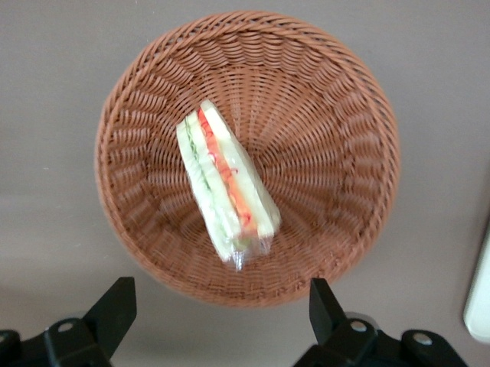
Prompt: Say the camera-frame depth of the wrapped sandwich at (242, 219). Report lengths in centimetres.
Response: about 22.8 centimeters

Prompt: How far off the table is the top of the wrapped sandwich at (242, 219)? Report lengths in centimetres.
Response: about 13.2 centimeters

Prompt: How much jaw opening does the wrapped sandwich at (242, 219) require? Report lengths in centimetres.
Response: about 5.6 centimeters

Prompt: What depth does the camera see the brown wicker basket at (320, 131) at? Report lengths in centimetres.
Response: about 31.5 centimeters

